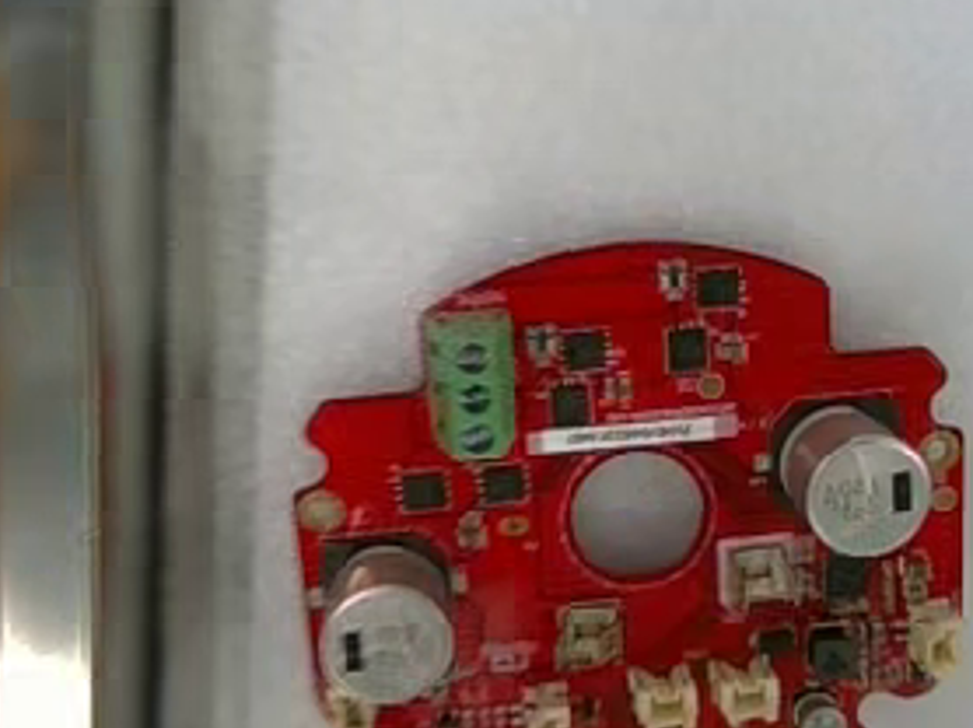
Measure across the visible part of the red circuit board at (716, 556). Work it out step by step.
Real size ≈ 9.1 cm
Endpoints: (302, 556), (960, 556)
Size in the image = 960 − 302 = 658 px
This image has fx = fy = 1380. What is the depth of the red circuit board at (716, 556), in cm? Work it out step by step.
Depth = focal length × real size / size in the image = 1380 × 9.1 / 658 = 19.1 cm
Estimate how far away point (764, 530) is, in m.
0.189
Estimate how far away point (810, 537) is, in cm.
18.9
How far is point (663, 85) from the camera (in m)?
0.172
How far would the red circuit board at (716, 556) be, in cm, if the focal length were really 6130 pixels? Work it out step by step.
Depth = focal length × real size / size in the image = 6130 × 9.1 / 658 = 84.8 cm
